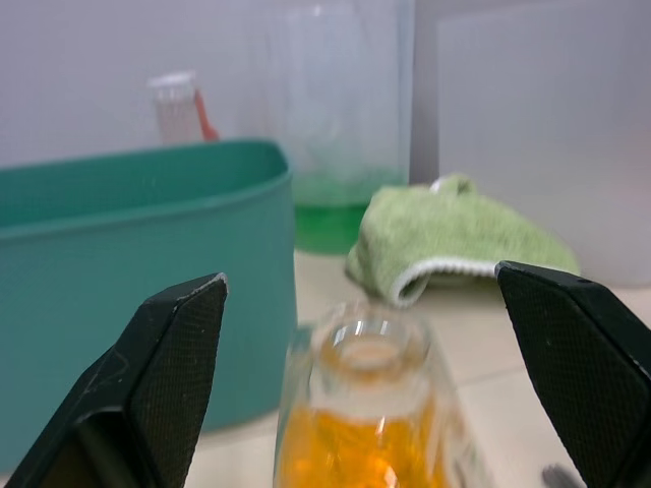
- Which is at a greater distance from the camera, point (210, 331) or point (353, 135)?
(1) point (210, 331)
(2) point (353, 135)
- 2
- Guess how far point (365, 232) is from the lens.
(1) 36.9 centimeters
(2) 18.1 centimeters
- 1
- Depth reading at point (187, 377)?
(1) 10.9 centimeters
(2) 7.3 centimeters
- 2
